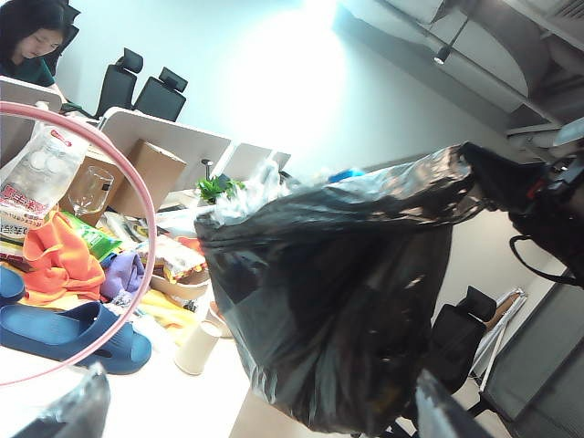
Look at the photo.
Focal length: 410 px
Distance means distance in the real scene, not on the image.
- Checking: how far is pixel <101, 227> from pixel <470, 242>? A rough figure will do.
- 4.70 meters
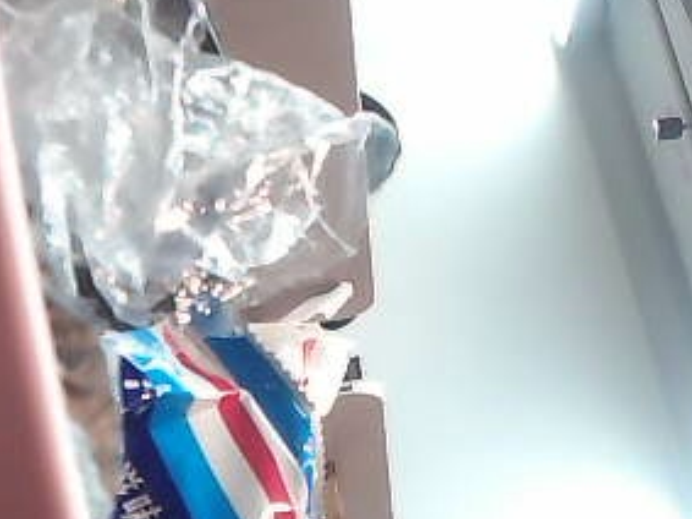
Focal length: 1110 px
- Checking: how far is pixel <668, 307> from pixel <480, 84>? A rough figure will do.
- 1.57 meters
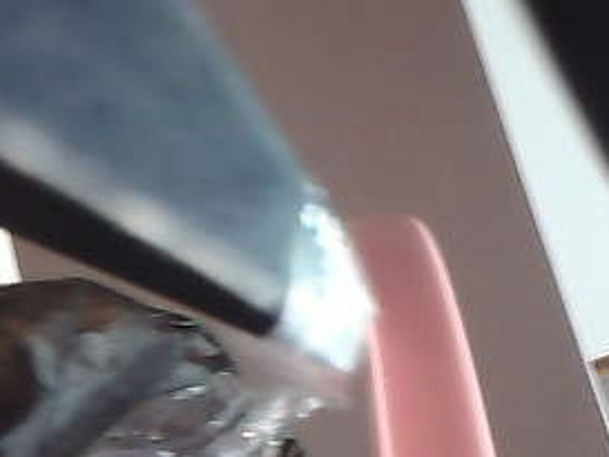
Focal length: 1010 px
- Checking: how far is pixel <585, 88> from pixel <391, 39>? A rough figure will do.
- 0.53 meters
